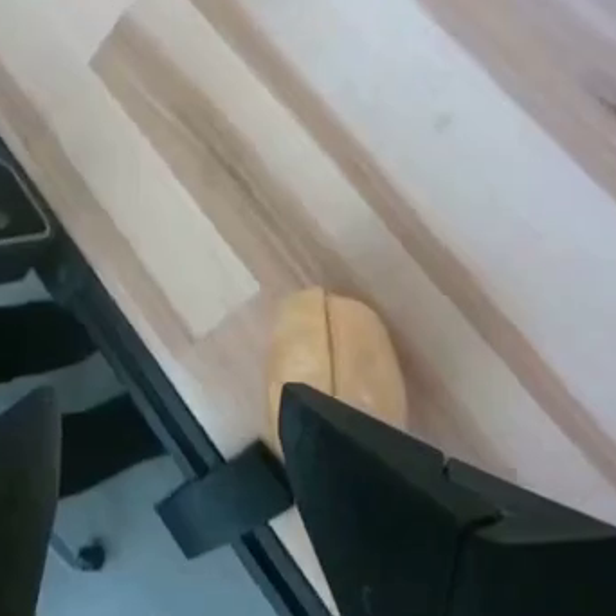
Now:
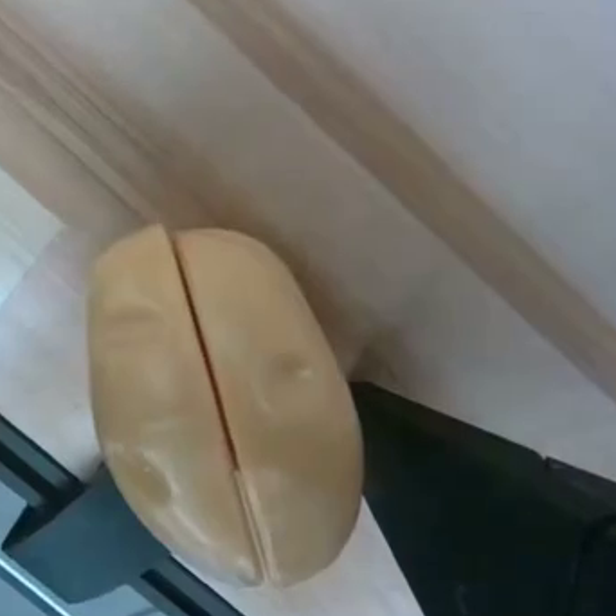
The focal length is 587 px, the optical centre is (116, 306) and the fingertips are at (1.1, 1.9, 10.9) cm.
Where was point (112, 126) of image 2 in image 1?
[302, 242]
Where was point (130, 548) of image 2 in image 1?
[240, 513]
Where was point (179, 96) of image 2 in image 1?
[342, 232]
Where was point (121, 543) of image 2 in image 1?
[236, 508]
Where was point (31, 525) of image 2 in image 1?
[178, 493]
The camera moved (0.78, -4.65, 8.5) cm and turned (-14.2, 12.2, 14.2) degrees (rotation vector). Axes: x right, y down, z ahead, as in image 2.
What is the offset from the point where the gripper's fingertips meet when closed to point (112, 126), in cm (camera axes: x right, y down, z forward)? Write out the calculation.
Match in image 1: (302, 242)
Lens distortion: small
Corrected for the turn = (302, 242) rotated by (14.2, -12.2, -14.2) degrees = (140, 64)
Disparity in y = 64 − 126 = -62 px
Pixels from centre = 64 − 306 = -242 px
Depth = (focal length × move down − pixels from centre × move ahead) / disparity = (587 × (-4.65) − (-242) × 8.5) / (-62) = (-2729.55 − (-2057)) / (-62) = -672.55 / (-62) = 10.8 cm
Right of the camera = (x − centre x) × depth / focal length = (112 − 116) × 10.8 / 587 = -0.1 cm
Down from the camera = (y − centre y) × depth / focal length = (126 − 306) × 10.8 / 587 = -3.3 cm
Offset = (right, down, depth) − fingertips = (-0.1, -3.3, 10.8) − (1.1, 1.9, 10.9) = (-1.2, -5.2, -0.1) cm
Would the fingertips close on that exact spot? no
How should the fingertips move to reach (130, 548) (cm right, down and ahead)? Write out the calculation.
Match in image 1: (240, 513)
Lens distortion: small
Corrected for the turn = (240, 513) rotated by (14.2, -12.2, -14.2) degrees = (137, 339)
Disparity in y = 339 − 548 = -209 px
Pixels from centre = 339 − 306 = 33 px
Depth = (focal length × move down − pixels from centre × move ahead) / disparity = (587 × (-4.65) − 33 × 8.5) / (-209) = (-2729.55 − 280.5) / (-209) = -3010.05 / (-209) = 14.4 cm
Right of the camera = (x − centre x) × depth / focal length = (130 − 116) × 14.4 / 587 = 0.3 cm
Down from the camera = (y − centre y) × depth / focal length = (548 − 306) × 14.4 / 587 = 5.9 cm
Offset = (right, down, depth) − fingertips = (0.3, 5.9, 14.4) − (1.1, 1.9, 10.9) = (-0.8, 4.0, 3.5) cm
Would the fingertips close on that exact spot? no
